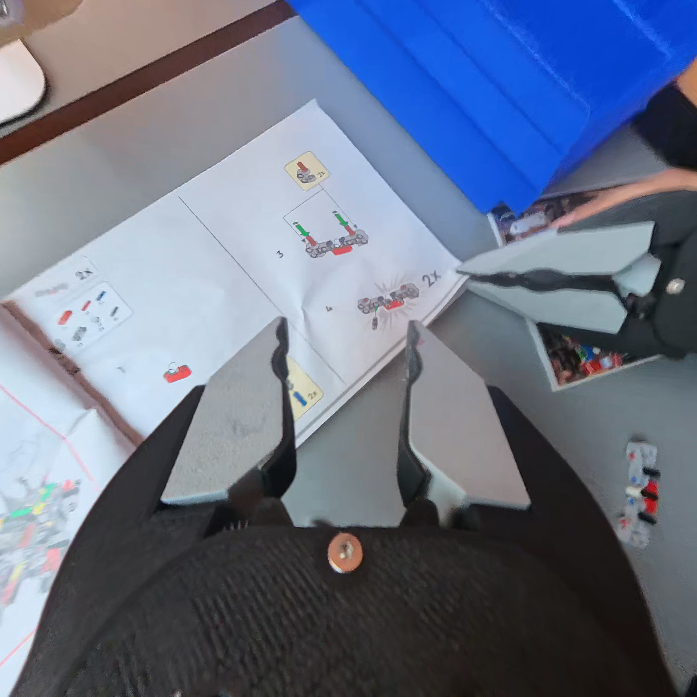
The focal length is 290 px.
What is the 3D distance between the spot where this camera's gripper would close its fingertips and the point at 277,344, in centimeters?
5.2

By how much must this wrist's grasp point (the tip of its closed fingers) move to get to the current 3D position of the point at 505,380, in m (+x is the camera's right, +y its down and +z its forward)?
(0.120, 0.039, 0.071)

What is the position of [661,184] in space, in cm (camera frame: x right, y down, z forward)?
(18.5, -9.7, 17.3)

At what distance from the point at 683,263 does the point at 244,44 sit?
34.4 cm

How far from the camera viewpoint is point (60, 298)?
186mm

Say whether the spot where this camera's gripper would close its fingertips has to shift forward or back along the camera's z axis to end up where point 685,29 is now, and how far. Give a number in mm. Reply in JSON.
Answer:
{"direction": "forward", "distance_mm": 74}

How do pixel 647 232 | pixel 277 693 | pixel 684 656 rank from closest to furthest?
pixel 277 693 < pixel 647 232 < pixel 684 656

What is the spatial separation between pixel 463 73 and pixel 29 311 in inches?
12.10

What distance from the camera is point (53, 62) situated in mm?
217

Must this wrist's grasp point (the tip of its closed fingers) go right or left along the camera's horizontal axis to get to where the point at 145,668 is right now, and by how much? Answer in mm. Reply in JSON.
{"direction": "left", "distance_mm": 26}

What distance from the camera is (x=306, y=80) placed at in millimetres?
245

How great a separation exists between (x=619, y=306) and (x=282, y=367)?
195 millimetres

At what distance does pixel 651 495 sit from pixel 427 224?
0.849 feet

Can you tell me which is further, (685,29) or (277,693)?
(685,29)

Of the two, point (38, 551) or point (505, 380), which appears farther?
point (505, 380)

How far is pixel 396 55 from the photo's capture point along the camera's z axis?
0.208m

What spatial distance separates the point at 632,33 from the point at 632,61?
0.019 metres

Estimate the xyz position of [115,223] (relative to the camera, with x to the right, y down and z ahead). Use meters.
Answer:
(-0.162, -0.087, 0.204)

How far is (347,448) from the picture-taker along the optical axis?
200mm

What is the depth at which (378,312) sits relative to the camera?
21.6 centimetres

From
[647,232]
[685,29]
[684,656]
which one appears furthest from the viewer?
[685,29]

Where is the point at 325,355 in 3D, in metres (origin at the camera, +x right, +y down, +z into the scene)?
(-0.016, 0.005, 0.205)

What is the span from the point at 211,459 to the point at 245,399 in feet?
0.067

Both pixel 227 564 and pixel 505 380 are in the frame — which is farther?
pixel 505 380

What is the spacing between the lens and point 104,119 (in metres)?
0.215

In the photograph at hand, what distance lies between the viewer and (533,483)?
0.211 feet

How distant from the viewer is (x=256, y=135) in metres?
0.230
